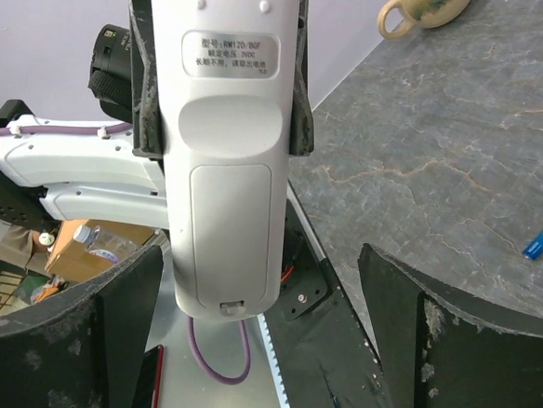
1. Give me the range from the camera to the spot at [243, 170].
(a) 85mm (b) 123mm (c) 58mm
(b) 123mm
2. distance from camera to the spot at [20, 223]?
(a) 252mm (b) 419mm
(b) 419mm
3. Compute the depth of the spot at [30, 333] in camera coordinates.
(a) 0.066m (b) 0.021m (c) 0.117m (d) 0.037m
(a) 0.066m
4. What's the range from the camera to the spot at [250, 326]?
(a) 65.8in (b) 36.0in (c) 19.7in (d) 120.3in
(c) 19.7in
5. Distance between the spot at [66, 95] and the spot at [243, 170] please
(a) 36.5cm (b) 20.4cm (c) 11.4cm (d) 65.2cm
(d) 65.2cm
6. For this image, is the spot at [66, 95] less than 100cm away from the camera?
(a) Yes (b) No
(a) Yes
